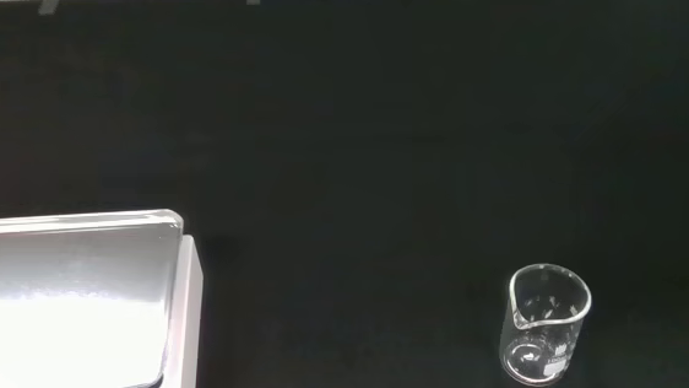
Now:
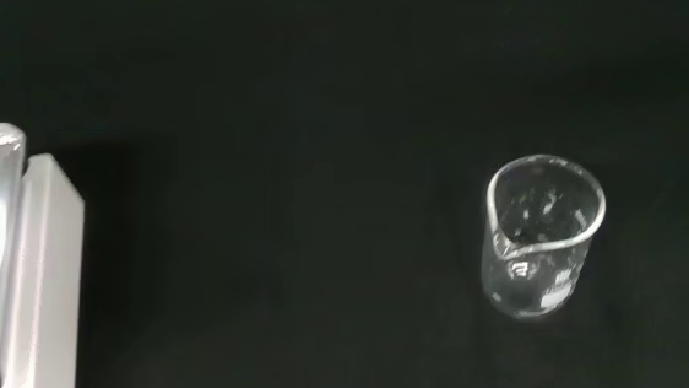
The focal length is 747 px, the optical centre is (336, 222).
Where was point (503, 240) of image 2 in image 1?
[520, 318]
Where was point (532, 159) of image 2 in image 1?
[541, 266]
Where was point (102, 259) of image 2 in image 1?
[215, 316]
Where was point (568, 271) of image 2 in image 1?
[564, 346]
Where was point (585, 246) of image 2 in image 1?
[577, 327]
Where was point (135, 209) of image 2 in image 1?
[241, 283]
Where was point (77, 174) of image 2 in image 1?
[198, 255]
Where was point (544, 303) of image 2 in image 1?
[546, 371]
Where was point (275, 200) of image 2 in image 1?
[346, 286]
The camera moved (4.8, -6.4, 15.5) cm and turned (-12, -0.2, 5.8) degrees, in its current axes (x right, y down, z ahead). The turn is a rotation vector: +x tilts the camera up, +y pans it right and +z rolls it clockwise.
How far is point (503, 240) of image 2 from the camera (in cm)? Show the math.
Match in image 1: (520, 318)
Lens distortion: small
Corrected for the turn = (520, 318) rotated by (12, 0.2, -5.8) degrees = (523, 142)
Shift in y = 142 - 240 = -98 px
Pixels from centre = 142 - 222 = -80 px
Depth = (focal length * move down - pixels from centre * move ahead) / shift = (747 * (-6.4) - (-80) * 15.5) / (-98) = (-4780.8 - (-1240)) / (-98) = -3540.8 / (-98) = 36.1 cm
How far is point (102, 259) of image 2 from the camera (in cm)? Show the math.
Match in image 1: (215, 316)
Lens distortion: small
Corrected for the turn = (215, 316) rotated by (12, 0.2, -5.8) degrees = (221, 171)
Shift in x = 221 - 102 = 119 px
Pixels from centre = 221 - 336 = -115 px
Depth = (focal length * move right - pixels from centre * move ahead) / shift = (747 * 4.8 - (-115) * 15.5) / 119 = (3585.6 - (-1782.5)) / 119 = 5368.1 / 119 = 45.1 cm
